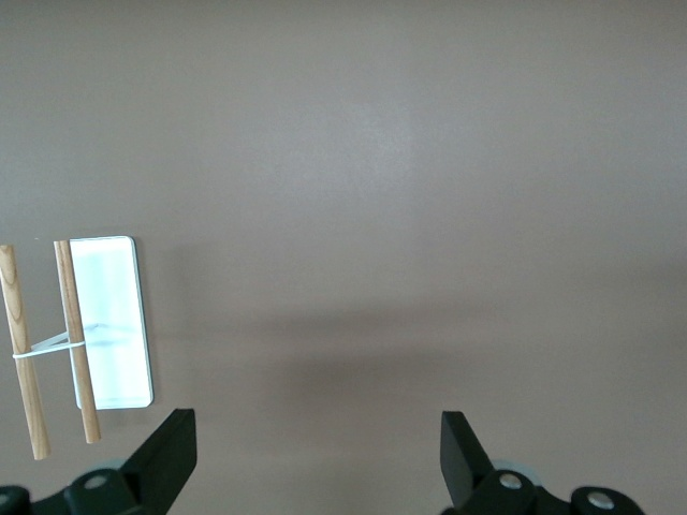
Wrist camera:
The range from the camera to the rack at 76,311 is 47 centimeters.
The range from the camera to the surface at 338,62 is 52 centimeters.
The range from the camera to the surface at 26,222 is 56 centimeters.
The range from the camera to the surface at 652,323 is 55 centimeters.
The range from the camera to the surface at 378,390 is 57 centimeters.
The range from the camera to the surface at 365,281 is 56 centimeters.
